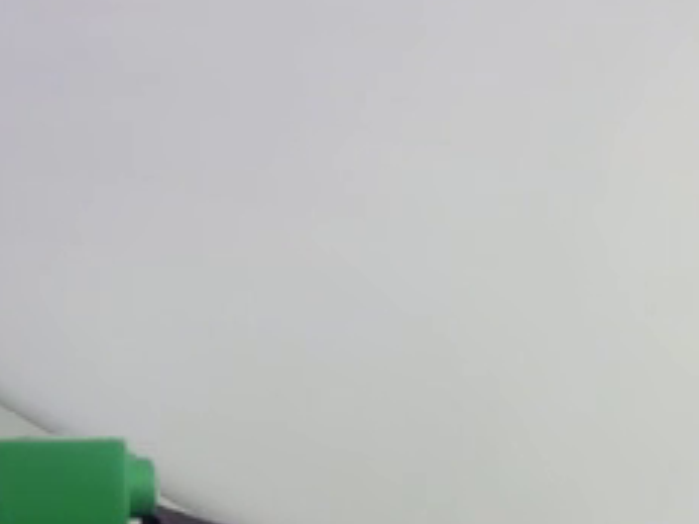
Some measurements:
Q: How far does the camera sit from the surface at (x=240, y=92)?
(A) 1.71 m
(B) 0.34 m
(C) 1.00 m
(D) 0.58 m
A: D
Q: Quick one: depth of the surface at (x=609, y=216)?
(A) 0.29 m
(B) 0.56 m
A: B
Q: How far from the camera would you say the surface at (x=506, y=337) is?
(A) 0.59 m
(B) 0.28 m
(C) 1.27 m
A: A
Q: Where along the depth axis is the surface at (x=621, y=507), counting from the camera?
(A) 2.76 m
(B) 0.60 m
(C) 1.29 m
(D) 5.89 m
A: B
